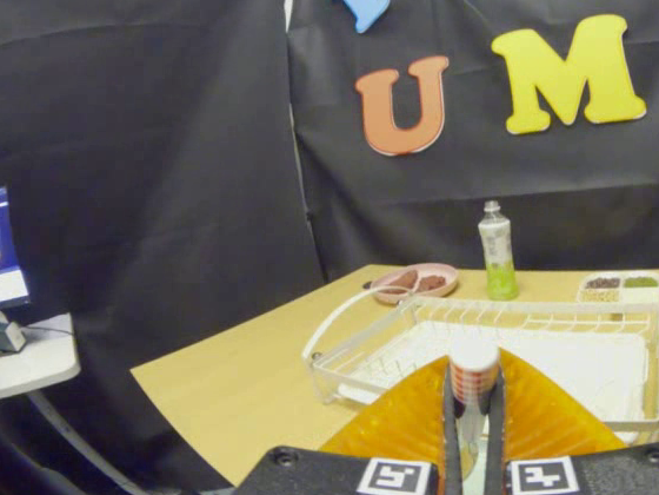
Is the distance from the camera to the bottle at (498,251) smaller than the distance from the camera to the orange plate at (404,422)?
no

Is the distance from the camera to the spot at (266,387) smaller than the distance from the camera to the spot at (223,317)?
yes

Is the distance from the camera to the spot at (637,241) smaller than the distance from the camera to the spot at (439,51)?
yes

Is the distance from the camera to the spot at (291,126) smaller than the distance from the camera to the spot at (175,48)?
no

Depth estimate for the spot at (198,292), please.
115.1 centimetres

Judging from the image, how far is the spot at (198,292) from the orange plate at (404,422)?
115.0 centimetres

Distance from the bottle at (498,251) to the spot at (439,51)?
69.4 centimetres

